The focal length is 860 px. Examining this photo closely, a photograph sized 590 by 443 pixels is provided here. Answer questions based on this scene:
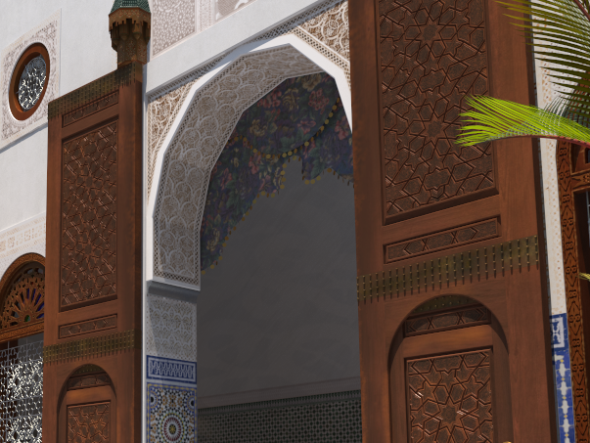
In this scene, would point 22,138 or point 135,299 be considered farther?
point 22,138

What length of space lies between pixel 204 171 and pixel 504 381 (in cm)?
180

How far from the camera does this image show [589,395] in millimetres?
2185

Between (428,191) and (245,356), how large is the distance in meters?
3.83

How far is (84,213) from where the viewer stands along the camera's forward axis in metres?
3.66

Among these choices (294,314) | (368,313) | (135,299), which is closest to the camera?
(368,313)

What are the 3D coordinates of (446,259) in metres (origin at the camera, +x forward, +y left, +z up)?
(2.46, -0.42, -0.11)

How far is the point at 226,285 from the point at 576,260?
4.37 m

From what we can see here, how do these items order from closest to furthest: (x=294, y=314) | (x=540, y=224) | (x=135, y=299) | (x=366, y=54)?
(x=540, y=224)
(x=366, y=54)
(x=135, y=299)
(x=294, y=314)

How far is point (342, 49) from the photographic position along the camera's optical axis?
299cm

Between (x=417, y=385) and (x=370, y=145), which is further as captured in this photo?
(x=370, y=145)

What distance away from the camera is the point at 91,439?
3342mm

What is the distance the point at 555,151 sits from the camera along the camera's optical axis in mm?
2401

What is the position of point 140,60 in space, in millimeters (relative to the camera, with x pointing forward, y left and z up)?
(3697, 647, 663)

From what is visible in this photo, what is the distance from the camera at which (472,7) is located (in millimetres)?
2615

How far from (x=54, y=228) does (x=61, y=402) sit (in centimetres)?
78

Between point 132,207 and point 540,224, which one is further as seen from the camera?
point 132,207

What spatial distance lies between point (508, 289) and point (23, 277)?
2.59 metres

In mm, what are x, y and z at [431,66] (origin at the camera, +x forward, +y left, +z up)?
(2661, -389, 437)

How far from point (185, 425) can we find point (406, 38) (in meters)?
1.69

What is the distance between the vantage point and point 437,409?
238 cm

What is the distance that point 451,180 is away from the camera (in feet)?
8.27

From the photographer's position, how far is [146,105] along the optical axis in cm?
366
